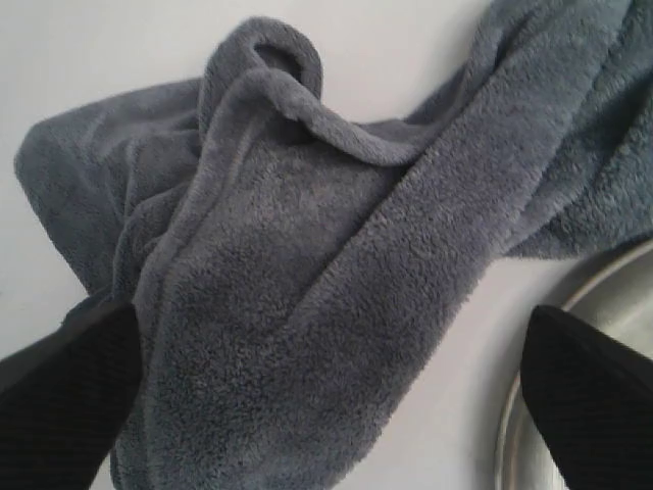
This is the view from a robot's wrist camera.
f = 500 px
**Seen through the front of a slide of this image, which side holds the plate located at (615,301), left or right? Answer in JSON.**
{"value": "right"}

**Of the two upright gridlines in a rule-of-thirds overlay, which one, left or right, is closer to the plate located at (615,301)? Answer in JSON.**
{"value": "right"}

